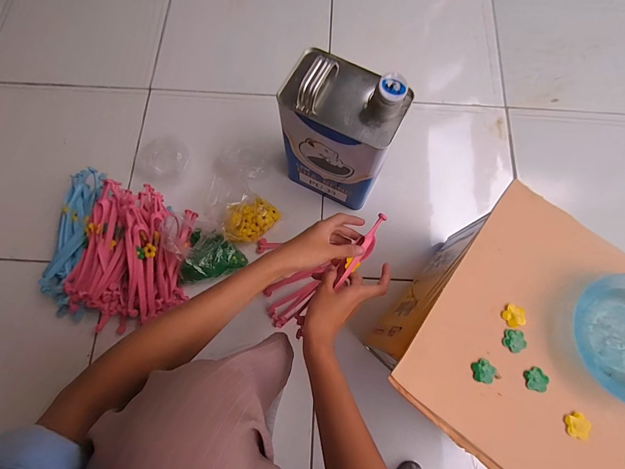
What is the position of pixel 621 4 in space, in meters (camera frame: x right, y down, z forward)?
(0.761, -0.565, 0.769)

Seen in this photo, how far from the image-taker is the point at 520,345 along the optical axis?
32.8cm

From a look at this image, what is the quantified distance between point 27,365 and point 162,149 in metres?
0.58

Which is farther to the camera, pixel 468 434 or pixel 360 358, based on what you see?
pixel 360 358

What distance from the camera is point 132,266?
512 mm

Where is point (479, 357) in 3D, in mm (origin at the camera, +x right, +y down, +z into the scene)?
(176, 129, 329)

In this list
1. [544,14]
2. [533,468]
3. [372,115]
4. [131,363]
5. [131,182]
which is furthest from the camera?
[544,14]

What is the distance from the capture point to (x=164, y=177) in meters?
0.64

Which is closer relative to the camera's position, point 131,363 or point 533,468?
point 131,363

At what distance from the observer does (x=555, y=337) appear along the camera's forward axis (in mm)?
323

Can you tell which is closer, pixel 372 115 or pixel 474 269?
pixel 474 269

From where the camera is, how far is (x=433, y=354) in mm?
327

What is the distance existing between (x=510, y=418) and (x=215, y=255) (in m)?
0.47

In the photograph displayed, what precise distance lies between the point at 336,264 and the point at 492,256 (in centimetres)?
19.3

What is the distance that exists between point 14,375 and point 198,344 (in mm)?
704

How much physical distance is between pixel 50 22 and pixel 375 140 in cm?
98.6

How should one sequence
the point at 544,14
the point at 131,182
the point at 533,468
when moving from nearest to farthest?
the point at 533,468, the point at 131,182, the point at 544,14

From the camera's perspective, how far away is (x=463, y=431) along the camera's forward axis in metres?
0.31

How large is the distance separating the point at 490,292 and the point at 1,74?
111.3 cm

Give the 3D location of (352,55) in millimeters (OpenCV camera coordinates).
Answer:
(94, -426, 744)

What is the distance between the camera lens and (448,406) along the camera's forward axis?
1.029ft

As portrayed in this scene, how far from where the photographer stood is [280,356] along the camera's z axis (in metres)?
0.36

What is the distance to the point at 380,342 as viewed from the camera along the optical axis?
1.797 ft
